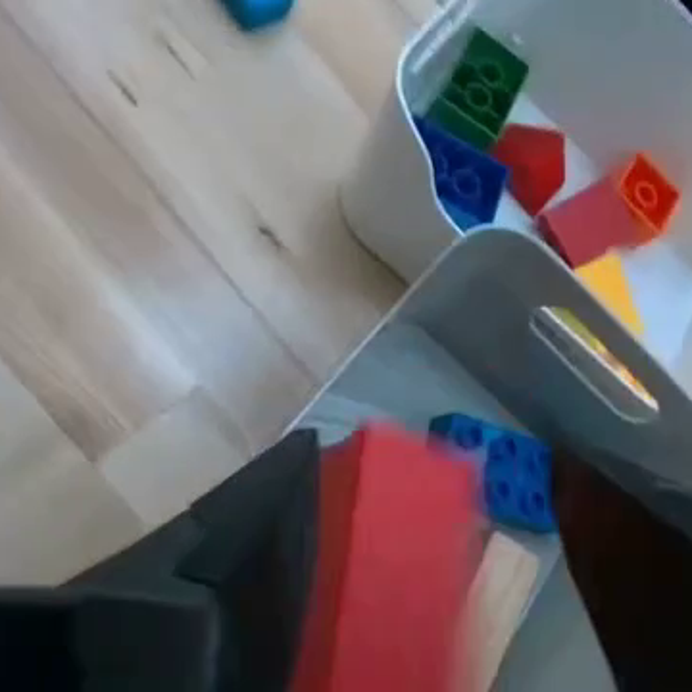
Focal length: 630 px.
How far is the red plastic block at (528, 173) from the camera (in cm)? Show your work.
Physical size ≈ 3.8 cm
Edges: (528, 127), (528, 214)
Size in the image = 214 - 127 = 87 px
Distance = focal length · physical size / size in the image = 630 · 3.8 / 87 = 27.5 cm
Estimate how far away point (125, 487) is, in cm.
20.7
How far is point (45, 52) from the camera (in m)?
0.23
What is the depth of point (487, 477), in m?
0.23
